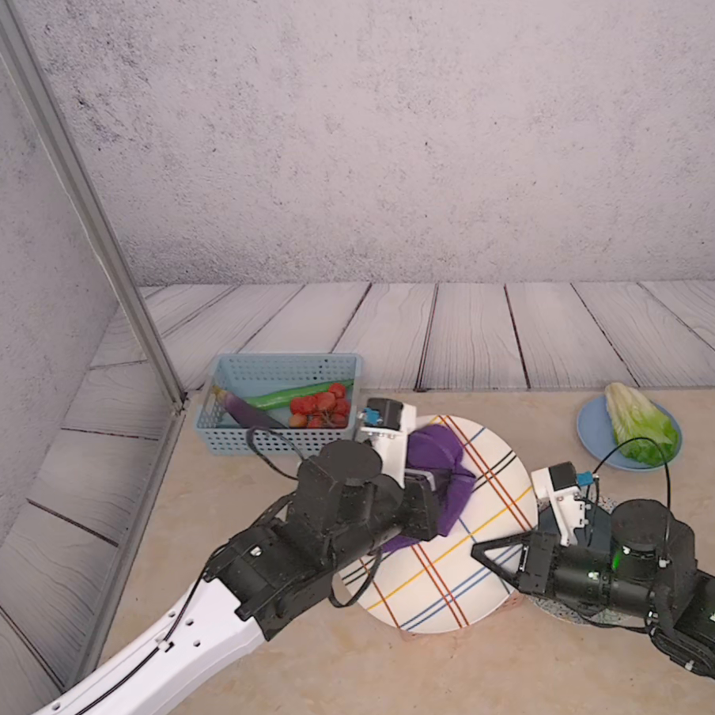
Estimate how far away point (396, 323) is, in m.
1.147
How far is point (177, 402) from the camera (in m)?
1.263
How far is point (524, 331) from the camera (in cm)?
116.2
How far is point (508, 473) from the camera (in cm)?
68.6
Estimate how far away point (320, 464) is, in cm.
50.0
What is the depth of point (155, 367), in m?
1.186
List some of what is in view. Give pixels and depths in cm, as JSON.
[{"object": "purple eggplant", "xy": [247, 416], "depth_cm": 117.2}]
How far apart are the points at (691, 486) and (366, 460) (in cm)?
78.2
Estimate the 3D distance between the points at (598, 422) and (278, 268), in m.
0.664
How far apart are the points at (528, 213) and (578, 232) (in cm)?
9.5
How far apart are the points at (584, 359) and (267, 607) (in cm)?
92.1
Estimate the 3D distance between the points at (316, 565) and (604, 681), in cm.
54.7
